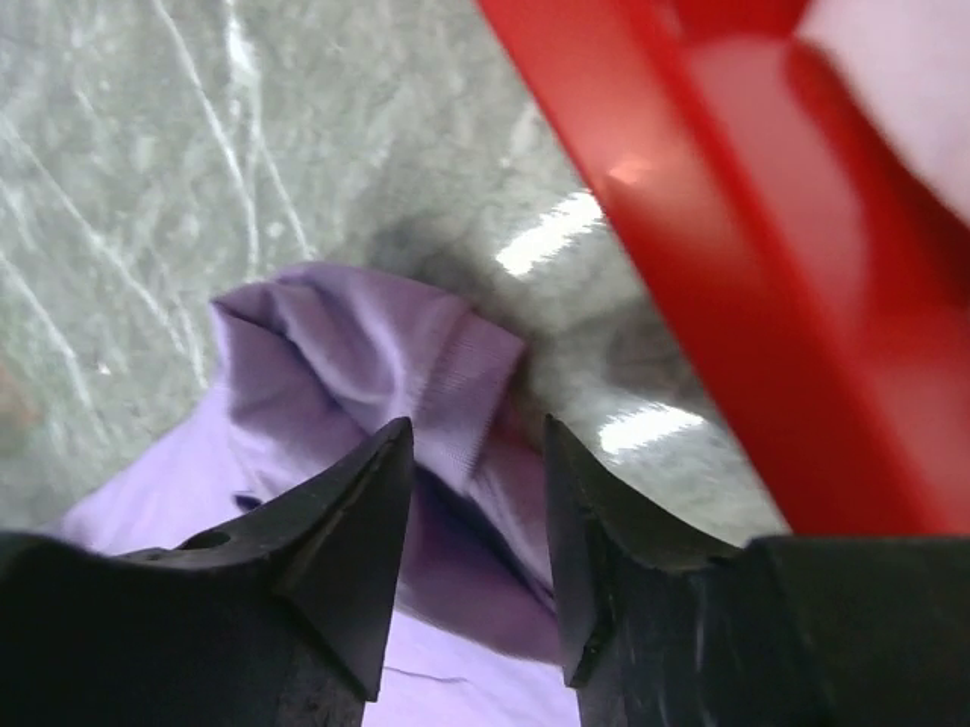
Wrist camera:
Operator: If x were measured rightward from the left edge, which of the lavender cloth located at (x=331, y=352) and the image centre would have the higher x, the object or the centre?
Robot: the centre
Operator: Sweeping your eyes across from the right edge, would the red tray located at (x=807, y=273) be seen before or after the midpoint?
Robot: before
